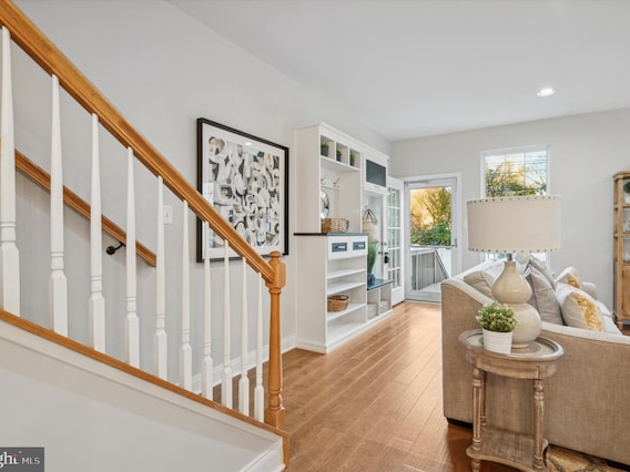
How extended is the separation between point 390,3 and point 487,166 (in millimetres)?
3611

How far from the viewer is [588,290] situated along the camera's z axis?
10.8 ft

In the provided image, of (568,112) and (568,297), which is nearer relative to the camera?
(568,297)

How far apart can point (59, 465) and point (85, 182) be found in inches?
57.4

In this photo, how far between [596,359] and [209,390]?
5.96ft

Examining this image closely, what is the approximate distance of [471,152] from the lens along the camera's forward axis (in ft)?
17.3

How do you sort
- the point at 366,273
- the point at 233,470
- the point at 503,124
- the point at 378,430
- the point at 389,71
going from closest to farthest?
the point at 233,470 < the point at 378,430 < the point at 389,71 < the point at 366,273 < the point at 503,124

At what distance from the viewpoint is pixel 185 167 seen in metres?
2.53

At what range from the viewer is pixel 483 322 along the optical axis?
1.70 metres

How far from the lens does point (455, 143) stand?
17.7 ft

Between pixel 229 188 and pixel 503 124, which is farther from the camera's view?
pixel 503 124

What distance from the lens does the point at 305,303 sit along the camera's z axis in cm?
352

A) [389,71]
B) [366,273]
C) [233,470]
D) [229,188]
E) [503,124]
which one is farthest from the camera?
[503,124]

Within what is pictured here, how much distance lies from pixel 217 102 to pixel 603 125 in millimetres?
4735

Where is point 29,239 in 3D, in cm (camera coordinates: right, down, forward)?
(-136, 2, 173)

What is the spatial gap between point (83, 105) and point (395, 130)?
483 cm

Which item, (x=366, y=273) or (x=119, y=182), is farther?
(x=366, y=273)

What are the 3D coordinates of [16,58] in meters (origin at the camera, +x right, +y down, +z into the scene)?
(-1.43, -0.85, 1.73)

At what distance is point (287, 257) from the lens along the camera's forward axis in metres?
3.49

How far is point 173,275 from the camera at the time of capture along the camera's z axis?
2.38m

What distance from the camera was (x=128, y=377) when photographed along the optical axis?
1.08 m

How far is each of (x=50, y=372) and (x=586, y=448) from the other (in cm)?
228

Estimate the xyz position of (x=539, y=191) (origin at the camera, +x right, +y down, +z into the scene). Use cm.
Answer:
(317, -63, 493)
